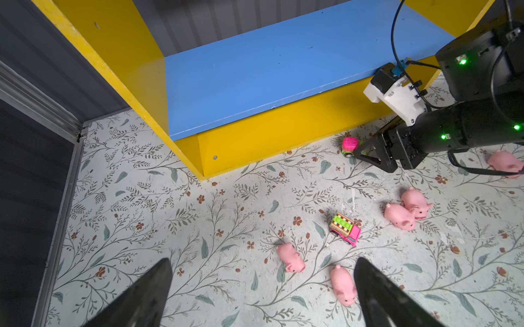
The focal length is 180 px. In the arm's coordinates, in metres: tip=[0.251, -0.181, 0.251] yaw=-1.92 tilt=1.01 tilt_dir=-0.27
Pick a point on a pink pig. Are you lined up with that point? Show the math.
Pink pig: at (295, 266)
Where the gripper would land if lowered straight down: (278, 278)
Offset right in the picture ~ 0.027 m
Offset up in the picture ~ 0.015 m
Picture right, in the arm's axes = (cos(yaw), sin(yaw)) = (cos(-1.92), sin(-1.92)) = (-0.342, -0.940)
Picture up, in the arm's axes = (-sin(yaw), cos(yaw)) = (0.940, -0.342)
Move = offset right * picture right + offset up * picture up = 0.027 * (-0.342, -0.940) + 0.015 * (0.940, -0.342) = (0.005, -0.031) m
New position = tip + move = (0.251, -0.181) + (0.005, -0.031) = (0.256, -0.212) m
Distance to move = sqrt(0.005**2 + (-0.031)**2) = 0.031 m
Lined up (within 0.02 m)? 0.031 >= 0.02, so no
